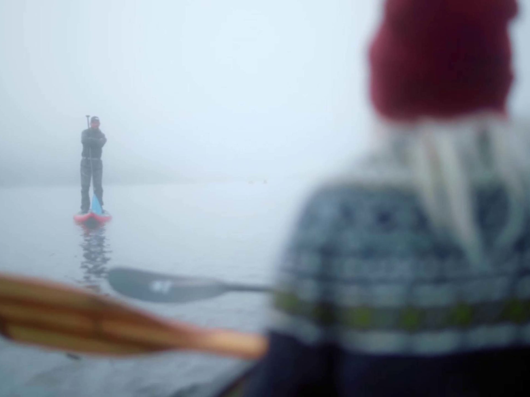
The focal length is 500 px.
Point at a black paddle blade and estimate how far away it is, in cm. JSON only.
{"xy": [163, 286], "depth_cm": 219.6}
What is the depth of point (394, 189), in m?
1.062
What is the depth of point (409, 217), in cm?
106.0
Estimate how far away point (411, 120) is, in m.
1.123
